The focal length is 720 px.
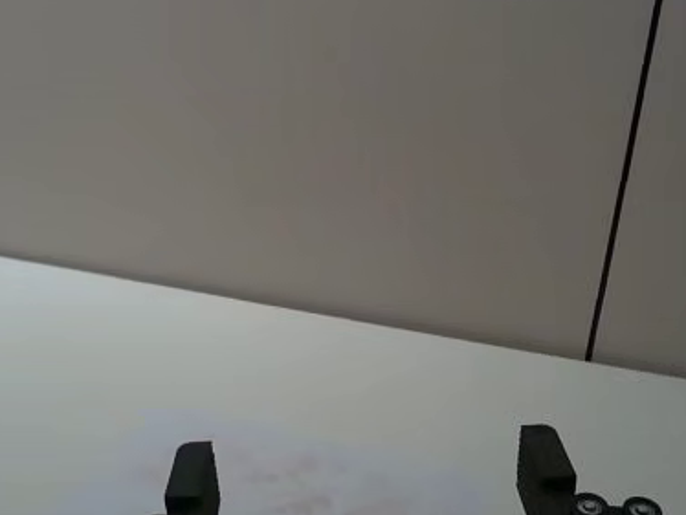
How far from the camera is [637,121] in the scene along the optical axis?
50.7 centimetres

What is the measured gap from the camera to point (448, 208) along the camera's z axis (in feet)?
1.83

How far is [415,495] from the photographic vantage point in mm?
405

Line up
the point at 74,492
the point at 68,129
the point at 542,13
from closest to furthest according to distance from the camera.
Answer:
the point at 74,492 < the point at 542,13 < the point at 68,129

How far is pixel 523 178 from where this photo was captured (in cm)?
53.7

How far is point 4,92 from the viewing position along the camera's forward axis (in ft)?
2.08

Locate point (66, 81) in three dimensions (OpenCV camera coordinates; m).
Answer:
(-0.234, -0.149, 0.615)

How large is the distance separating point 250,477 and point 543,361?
0.25 meters

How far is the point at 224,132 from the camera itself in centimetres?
59.0

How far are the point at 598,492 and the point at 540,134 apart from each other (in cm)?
25.3

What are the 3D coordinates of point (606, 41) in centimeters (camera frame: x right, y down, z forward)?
(18.3, -15.1, 49.9)

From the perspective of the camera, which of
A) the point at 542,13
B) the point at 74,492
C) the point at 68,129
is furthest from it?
the point at 68,129

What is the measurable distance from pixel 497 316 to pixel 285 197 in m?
0.20

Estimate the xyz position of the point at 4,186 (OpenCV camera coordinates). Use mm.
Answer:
(-308, -65, 658)

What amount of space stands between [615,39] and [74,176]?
1.492 ft

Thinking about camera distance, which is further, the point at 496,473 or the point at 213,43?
the point at 213,43

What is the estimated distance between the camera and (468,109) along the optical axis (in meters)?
0.53

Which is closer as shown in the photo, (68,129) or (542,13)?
(542,13)

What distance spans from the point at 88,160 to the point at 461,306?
343mm

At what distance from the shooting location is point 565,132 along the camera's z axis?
1.710ft

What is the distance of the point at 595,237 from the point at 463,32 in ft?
0.59

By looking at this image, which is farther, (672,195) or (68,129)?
(68,129)

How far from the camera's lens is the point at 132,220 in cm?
63.4
